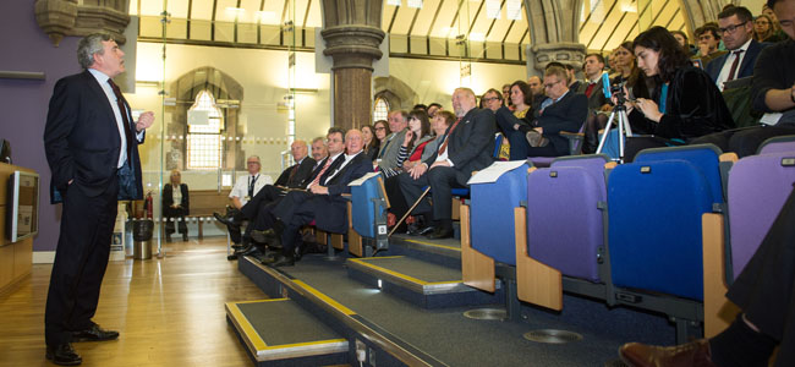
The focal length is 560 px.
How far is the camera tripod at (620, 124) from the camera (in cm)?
254.5
